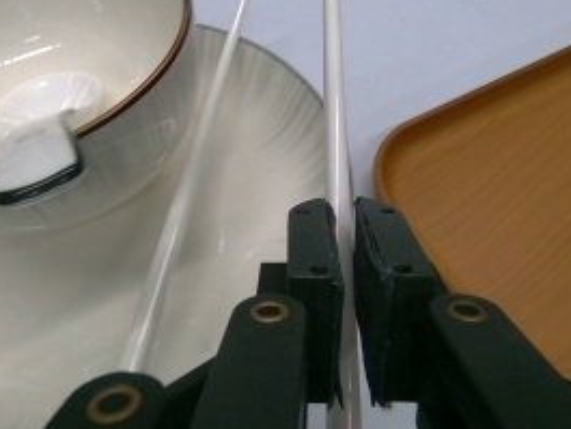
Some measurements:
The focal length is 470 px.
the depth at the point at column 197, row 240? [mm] Roughly 174 mm from the viewpoint.
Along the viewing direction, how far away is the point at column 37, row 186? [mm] 85 mm.
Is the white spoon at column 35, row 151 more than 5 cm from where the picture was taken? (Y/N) Y
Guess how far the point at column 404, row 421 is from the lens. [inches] Roughly 5.6 in.
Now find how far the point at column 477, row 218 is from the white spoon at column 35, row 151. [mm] About 152 mm.
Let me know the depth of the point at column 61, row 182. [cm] About 8.7 cm.
